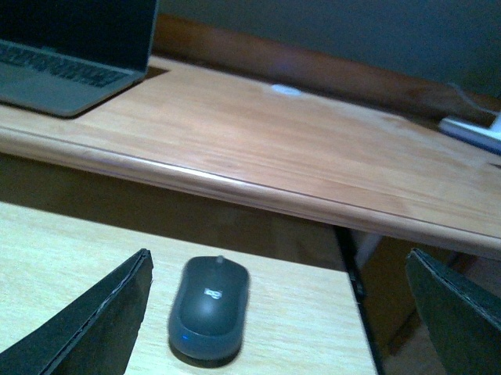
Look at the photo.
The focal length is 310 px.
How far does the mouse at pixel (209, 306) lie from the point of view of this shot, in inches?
8 inches.
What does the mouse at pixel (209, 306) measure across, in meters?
0.05 meters.
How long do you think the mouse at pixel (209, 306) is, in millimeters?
81 millimeters.
